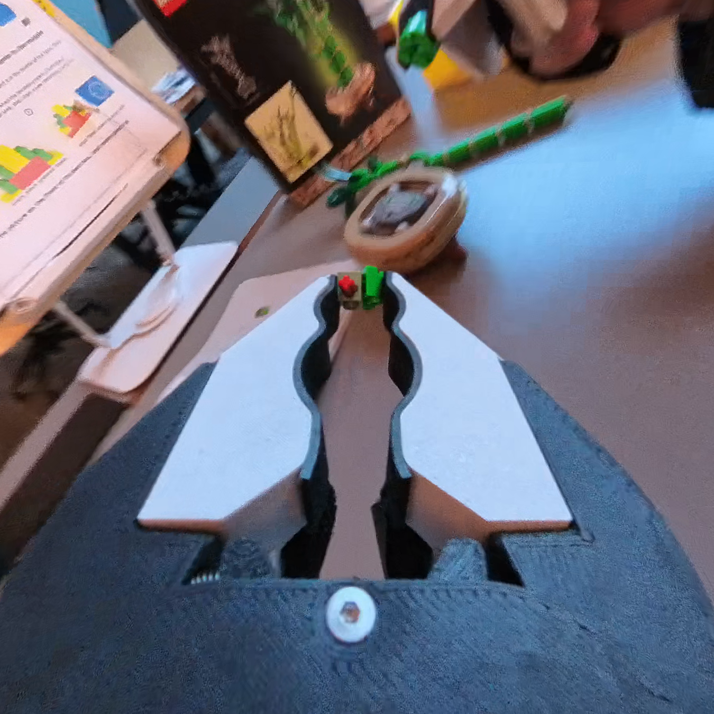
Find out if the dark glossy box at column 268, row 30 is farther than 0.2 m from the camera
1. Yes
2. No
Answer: 1. Yes
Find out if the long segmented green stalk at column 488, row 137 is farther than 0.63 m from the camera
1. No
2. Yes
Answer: 1. No
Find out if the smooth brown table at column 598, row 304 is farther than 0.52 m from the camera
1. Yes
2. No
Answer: 2. No
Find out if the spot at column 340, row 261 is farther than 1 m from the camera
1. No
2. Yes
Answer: 1. No
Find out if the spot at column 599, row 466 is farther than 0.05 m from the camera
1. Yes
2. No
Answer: 1. Yes
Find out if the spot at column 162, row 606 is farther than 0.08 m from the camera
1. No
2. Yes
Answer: 1. No
